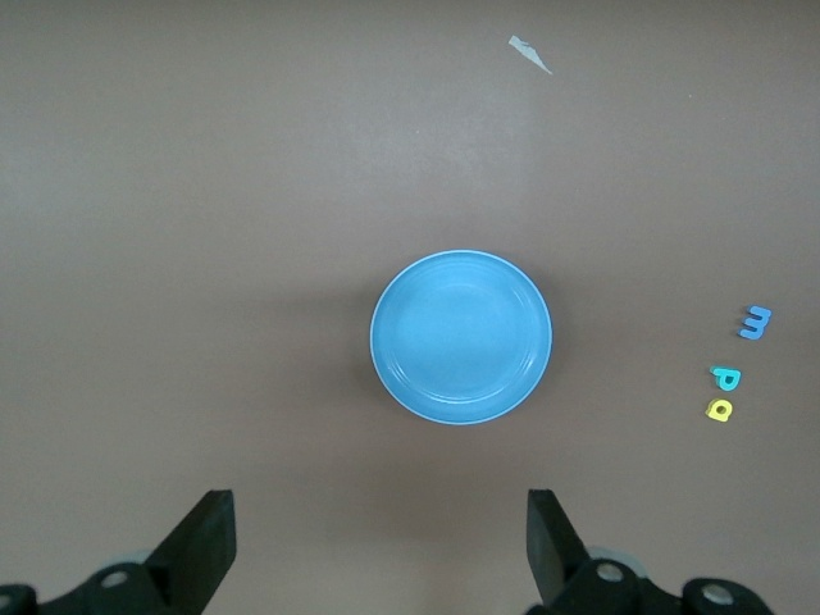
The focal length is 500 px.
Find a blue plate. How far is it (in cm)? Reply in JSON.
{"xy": [459, 327], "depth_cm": 55.5}
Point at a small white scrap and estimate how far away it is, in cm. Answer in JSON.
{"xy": [522, 45], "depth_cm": 49.9}
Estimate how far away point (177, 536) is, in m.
0.12
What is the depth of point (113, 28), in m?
0.51
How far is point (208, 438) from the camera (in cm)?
59.8
